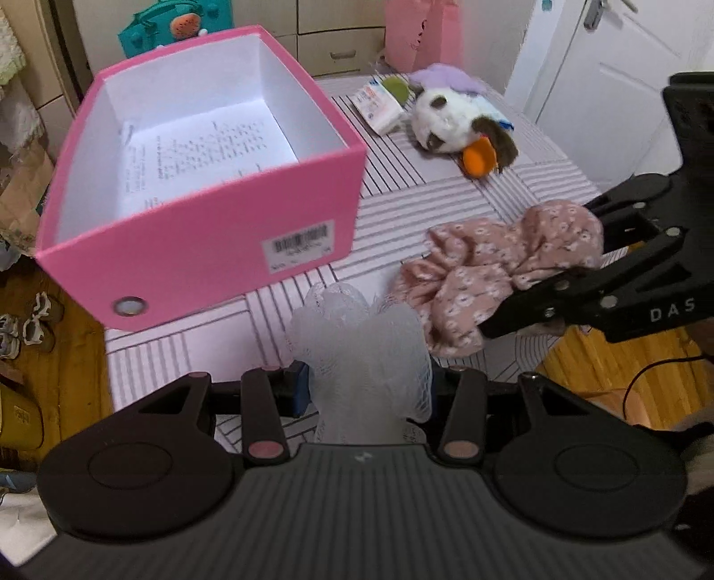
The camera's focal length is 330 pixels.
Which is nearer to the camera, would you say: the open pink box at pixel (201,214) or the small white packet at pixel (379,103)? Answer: The open pink box
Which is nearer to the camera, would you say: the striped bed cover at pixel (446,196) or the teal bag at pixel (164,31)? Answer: The striped bed cover
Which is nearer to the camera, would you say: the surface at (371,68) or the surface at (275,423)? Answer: The surface at (275,423)
